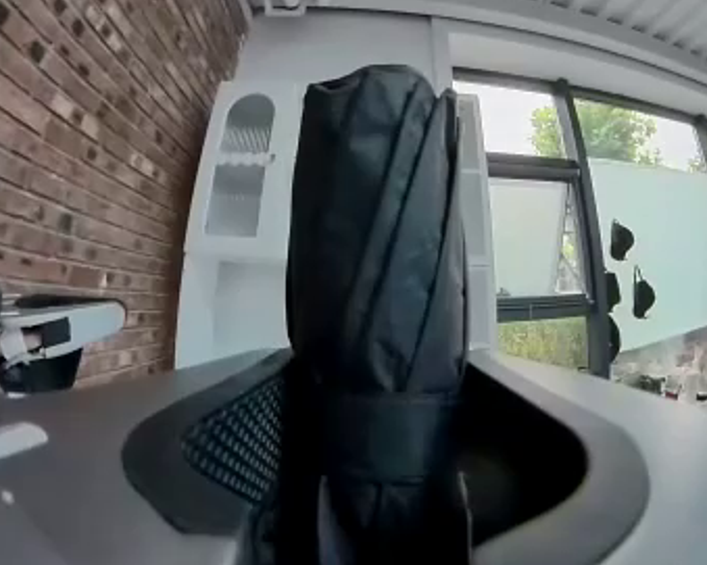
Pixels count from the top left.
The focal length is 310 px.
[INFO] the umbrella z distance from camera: 8.0 cm
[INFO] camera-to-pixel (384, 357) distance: 8.0 cm
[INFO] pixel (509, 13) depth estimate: 117.8 cm
